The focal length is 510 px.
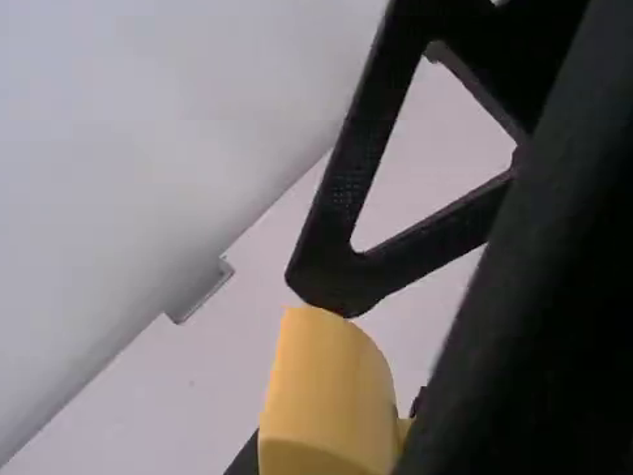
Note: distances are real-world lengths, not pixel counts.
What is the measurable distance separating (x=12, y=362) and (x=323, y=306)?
1.289ft

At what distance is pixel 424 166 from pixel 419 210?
2.03 inches

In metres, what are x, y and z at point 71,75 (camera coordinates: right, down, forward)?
(-0.168, -0.111, 0.363)

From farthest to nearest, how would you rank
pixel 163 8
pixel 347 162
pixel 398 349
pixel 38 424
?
pixel 38 424
pixel 163 8
pixel 398 349
pixel 347 162

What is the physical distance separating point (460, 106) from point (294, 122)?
155 millimetres

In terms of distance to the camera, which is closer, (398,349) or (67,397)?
(398,349)

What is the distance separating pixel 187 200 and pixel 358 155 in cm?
36.4

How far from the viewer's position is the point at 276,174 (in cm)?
49.7

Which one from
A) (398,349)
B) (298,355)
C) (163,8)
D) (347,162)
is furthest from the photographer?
(163,8)

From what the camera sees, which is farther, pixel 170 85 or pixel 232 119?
pixel 232 119

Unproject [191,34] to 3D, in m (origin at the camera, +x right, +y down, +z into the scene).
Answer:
(-0.095, -0.156, 0.401)

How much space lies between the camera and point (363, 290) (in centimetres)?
11.0

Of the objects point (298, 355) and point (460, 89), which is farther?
point (460, 89)

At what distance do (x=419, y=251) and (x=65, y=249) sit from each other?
363 millimetres

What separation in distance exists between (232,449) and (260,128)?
274 mm

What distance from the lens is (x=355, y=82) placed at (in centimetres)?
51.5

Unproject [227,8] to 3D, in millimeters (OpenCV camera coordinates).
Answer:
(-69, -180, 410)

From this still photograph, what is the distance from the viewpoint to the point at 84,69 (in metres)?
0.367

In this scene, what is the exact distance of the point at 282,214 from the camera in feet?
1.533

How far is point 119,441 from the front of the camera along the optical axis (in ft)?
1.226

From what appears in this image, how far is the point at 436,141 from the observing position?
0.445 meters

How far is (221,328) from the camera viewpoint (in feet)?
1.332

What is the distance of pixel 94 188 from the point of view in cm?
40.0
